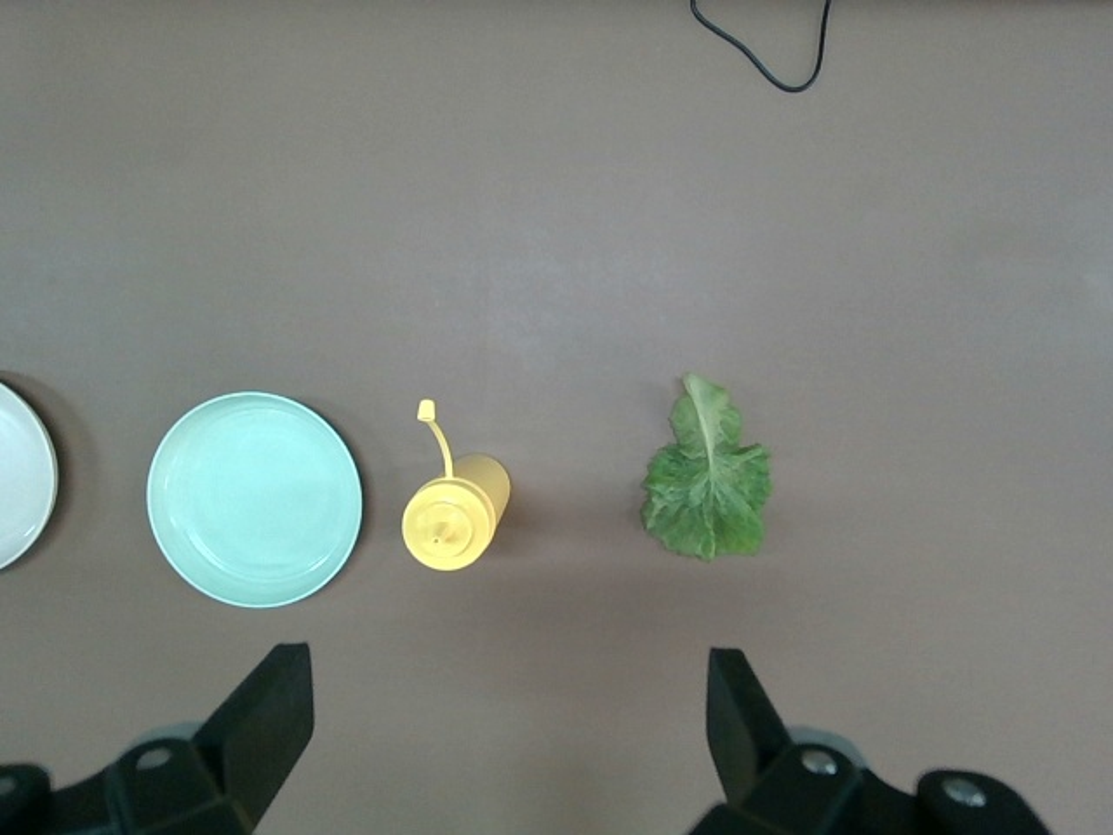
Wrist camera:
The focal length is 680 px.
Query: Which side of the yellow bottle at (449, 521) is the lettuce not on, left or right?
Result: left
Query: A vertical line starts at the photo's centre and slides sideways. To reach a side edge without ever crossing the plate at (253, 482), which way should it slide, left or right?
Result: right
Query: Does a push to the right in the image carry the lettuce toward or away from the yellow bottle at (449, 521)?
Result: away from
